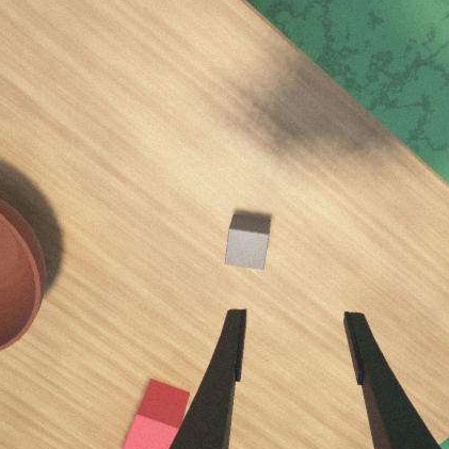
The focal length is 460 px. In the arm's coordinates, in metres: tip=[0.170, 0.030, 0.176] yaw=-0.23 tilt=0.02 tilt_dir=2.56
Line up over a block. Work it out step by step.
Block: pixel (157, 419)
Where the gripper would land: (292, 198)
Offset right in the image ~ -0.093 m
Offset up in the image ~ -0.161 m
Image right, in the arm's axes = (cos(yaw), sin(yaw)) = (cos(-0.23), sin(-0.23)) = (0.974, -0.228)
Image up, in the arm's axes = (-sin(yaw), cos(yaw)) = (0.228, 0.974)
Move = offset right * image right + offset up * image up = -0.093 * (0.974, -0.228) + (-0.161) * (0.228, 0.974) = (-0.127, -0.136) m
Target = tip + move = (0.170, 0.030) + (-0.127, -0.136) = (0.043, -0.106) m
Distance to move = sqrt((-0.127)**2 + (-0.136)**2) = 0.186 m
Lined up already (within 0.02 m)? 0.186 >= 0.02, so no
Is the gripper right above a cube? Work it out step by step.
Cube: pixel (247, 241)
Where the gripper would land: (292, 198)
Offset right in the image ~ -0.028 m
Offset up in the image ~ -0.021 m
Image right, in the arm's axes = (cos(yaw), sin(yaw)) = (cos(-0.23), sin(-0.23)) = (0.974, -0.228)
Image up, in the arm's axes = (-sin(yaw), cos(yaw)) = (0.228, 0.974)
Move = offset right * image right + offset up * image up = -0.028 * (0.974, -0.228) + (-0.021) * (0.228, 0.974) = (-0.032, -0.014) m
Target = tip + move = (0.170, 0.030) + (-0.032, -0.014) = (0.138, 0.016) m
Distance to move = sqrt((-0.032)**2 + (-0.014)**2) = 0.035 m
Lined up (within 0.02 m)? 0.035 >= 0.02, so no
